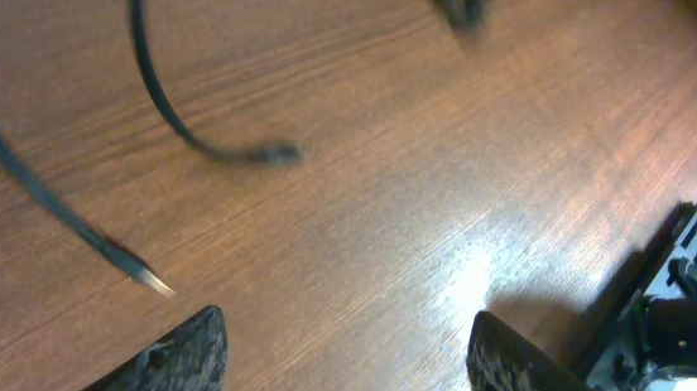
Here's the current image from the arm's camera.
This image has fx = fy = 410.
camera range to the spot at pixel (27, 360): 23 cm
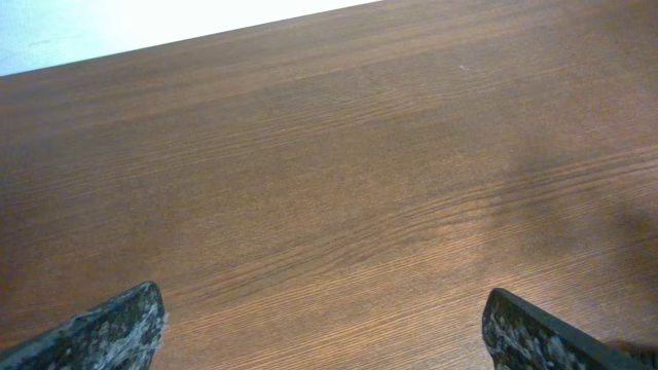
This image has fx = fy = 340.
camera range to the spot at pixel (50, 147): 43 cm
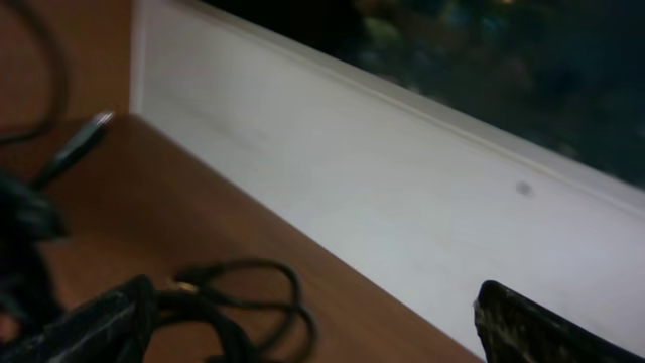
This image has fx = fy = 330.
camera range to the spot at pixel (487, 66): 54 cm
